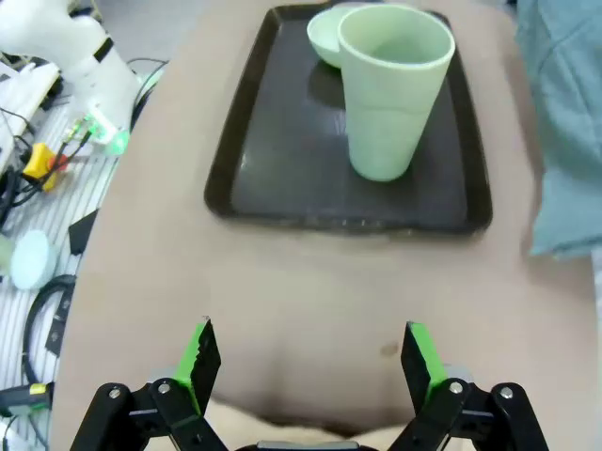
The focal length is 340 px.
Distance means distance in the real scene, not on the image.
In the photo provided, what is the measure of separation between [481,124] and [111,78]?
2.030 feet

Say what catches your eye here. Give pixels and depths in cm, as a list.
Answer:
- dark tray (274, 178): 35.9 cm

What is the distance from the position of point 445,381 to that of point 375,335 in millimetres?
200

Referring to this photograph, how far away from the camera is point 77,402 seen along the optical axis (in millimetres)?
285

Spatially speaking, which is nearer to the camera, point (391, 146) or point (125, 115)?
point (391, 146)

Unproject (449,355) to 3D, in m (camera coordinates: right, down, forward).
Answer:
(0.128, 0.109, 0.272)

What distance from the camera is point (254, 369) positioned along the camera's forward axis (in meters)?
0.287

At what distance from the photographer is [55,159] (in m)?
0.568

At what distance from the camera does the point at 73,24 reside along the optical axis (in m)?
0.389

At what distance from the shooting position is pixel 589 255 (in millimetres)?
285

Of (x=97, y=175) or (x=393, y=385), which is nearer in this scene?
(x=393, y=385)

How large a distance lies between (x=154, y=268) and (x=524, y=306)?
14.89 inches

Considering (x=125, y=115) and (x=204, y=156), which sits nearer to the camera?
(x=204, y=156)

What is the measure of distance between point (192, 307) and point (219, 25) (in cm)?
47.6

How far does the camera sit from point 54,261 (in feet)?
1.626

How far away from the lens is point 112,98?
0.545m

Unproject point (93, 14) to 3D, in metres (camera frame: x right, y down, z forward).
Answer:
(-1.976, -2.043, 2.267)

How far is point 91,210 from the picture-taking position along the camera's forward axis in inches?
21.72
